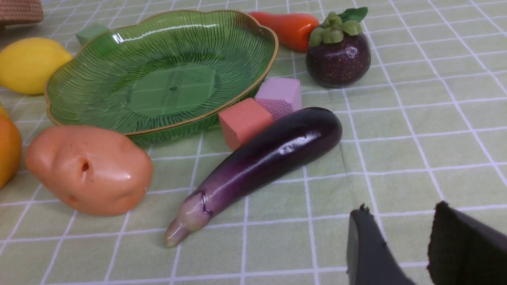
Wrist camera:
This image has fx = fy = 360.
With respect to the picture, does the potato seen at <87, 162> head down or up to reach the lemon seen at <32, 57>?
Up.
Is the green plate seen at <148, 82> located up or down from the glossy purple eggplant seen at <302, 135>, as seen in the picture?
Up.
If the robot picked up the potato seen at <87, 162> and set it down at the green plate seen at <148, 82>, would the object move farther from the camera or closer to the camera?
Farther.
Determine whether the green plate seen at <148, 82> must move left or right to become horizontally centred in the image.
Right.
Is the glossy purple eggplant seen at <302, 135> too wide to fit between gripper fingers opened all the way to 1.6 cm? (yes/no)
Yes.
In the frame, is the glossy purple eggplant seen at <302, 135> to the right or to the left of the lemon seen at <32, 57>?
Right.
